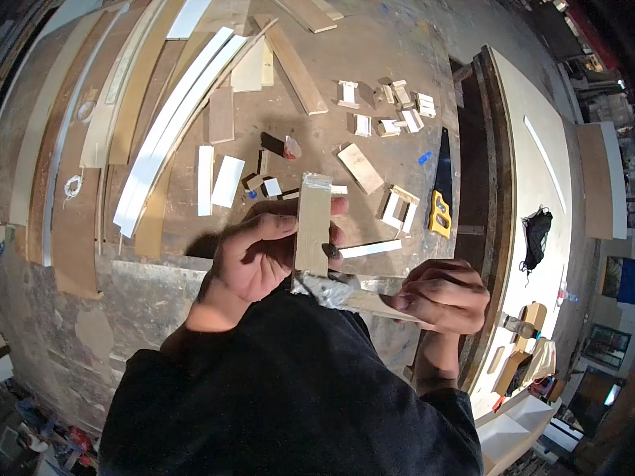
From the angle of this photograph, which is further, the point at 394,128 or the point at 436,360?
the point at 394,128

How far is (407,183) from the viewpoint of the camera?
2.403ft

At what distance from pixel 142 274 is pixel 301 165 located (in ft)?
3.700

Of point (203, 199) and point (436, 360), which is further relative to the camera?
point (203, 199)

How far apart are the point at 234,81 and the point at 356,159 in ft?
1.427

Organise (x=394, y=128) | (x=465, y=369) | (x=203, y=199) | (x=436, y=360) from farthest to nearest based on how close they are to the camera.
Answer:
(x=465, y=369) → (x=394, y=128) → (x=203, y=199) → (x=436, y=360)

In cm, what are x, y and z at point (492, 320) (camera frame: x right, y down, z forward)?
(86.9, 39.9, 93.0)

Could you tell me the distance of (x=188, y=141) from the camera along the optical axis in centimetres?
57.9

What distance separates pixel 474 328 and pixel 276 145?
2.054 feet

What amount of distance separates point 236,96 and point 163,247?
48.2cm

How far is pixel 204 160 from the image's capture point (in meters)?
0.585

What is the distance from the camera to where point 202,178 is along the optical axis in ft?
1.929

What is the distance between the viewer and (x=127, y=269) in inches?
42.88

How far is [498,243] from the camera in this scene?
3.226 feet

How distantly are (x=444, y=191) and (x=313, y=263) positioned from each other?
0.734 m

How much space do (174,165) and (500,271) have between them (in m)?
1.374

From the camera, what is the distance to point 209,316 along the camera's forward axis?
25.1 centimetres

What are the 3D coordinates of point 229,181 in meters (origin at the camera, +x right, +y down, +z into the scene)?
(-0.227, -0.148, 0.599)

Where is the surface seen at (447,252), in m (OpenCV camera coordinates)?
(0.458, 0.051, 0.775)

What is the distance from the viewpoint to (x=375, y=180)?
692 mm

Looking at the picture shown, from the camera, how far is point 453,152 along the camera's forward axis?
76.1 cm

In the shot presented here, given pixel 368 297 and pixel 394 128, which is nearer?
pixel 368 297

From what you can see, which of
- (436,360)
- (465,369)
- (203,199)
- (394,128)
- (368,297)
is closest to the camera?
(368,297)
